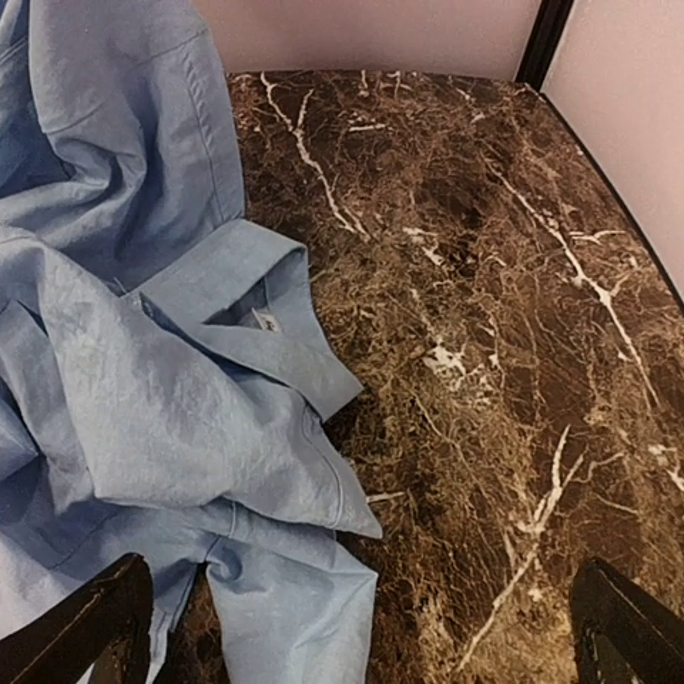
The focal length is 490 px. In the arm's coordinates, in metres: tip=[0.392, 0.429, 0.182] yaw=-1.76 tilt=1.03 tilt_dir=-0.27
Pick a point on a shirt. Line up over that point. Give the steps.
Shirt: pixel (104, 356)
Where the gripper would land: (323, 609)
Error right in the image ≈ -0.094 m
Error up in the image ≈ 0.082 m
Image right, in the arm's axes = (cos(yaw), sin(yaw)) = (cos(-1.76), sin(-1.76)) = (-0.188, -0.982)
Image up, in the arm's axes = (-sin(yaw), cos(yaw)) = (0.982, -0.188)
Move = error right · image right + error up · image up = -0.094 · (-0.188, -0.982) + 0.082 · (0.982, -0.188) = (0.098, 0.077) m
Target = tip + move = (0.392, 0.429) + (0.098, 0.077) = (0.490, 0.506) m
Length of the move = √(0.098² + 0.077²) = 0.125 m
Lined up before moving (within 0.02 m)? 0.125 ≥ 0.02, so no
